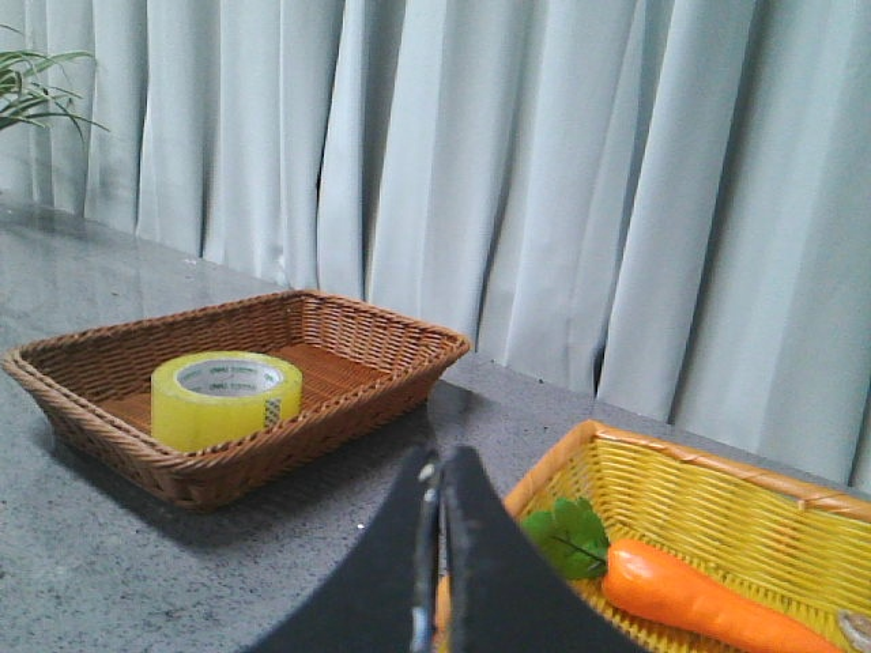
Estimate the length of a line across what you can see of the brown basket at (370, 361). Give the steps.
Real size ≈ 32.1 cm
Edge pixels: (60, 437), (458, 358)
Size in pixels = √((458 - 60)² + (437 - 358)²) = 406 px
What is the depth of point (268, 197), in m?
0.963
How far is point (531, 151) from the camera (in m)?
0.710
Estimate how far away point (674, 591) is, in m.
0.375
